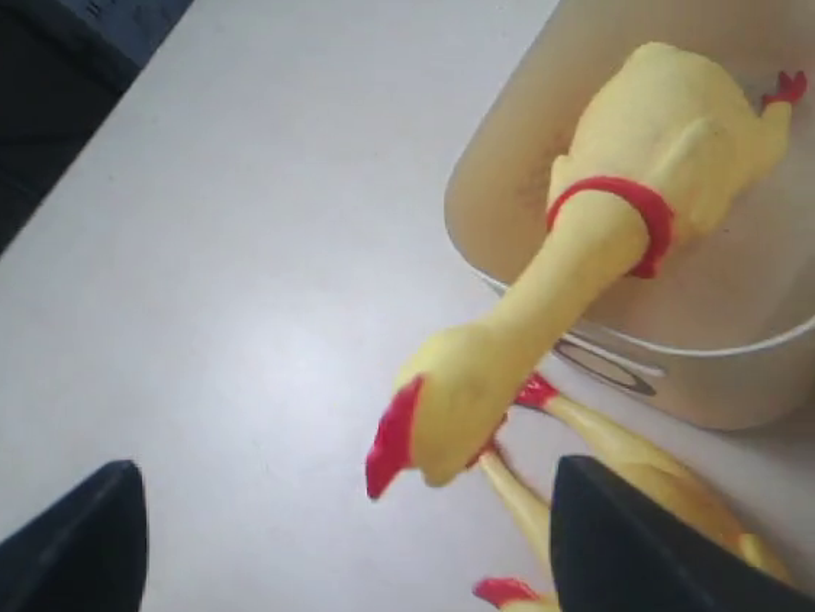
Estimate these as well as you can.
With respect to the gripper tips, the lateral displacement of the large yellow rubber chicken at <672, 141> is 14.0 centimeters right.
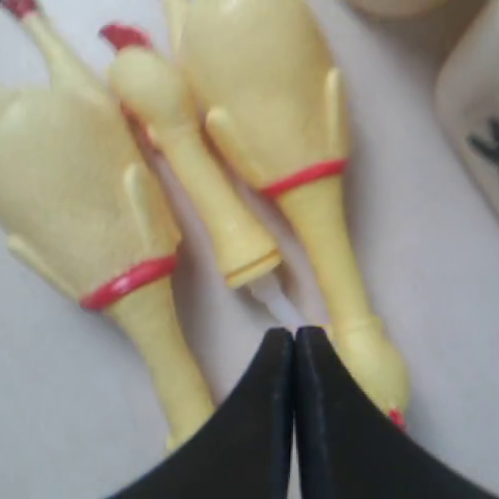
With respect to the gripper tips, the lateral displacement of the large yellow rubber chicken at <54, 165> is 10.9 centimeters left.
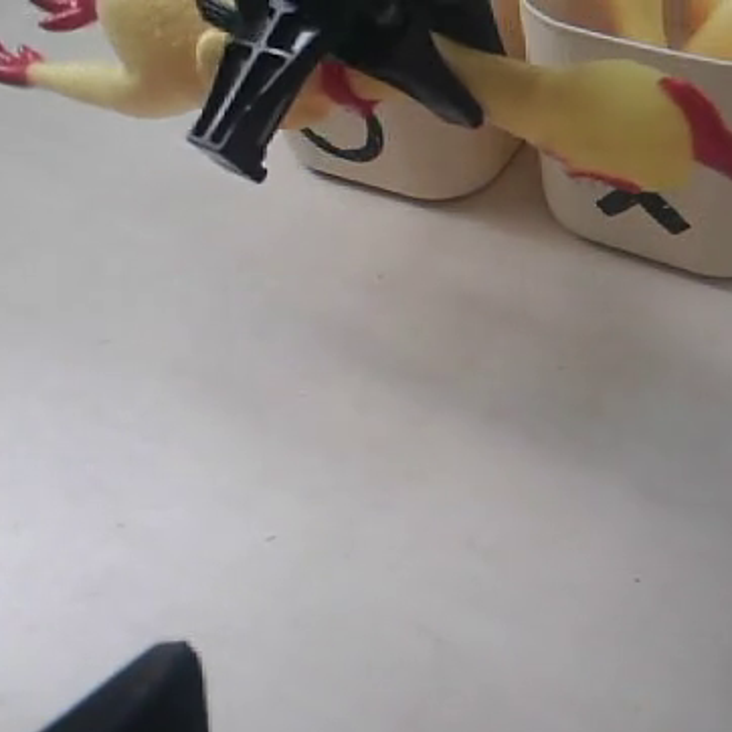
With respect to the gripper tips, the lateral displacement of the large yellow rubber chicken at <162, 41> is 12.0 centimeters left.
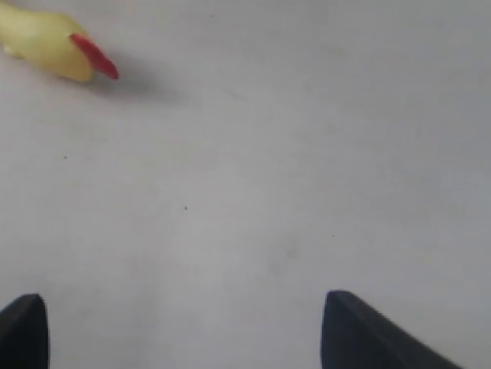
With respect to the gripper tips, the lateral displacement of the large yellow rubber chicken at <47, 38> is 8.1 centimeters left.
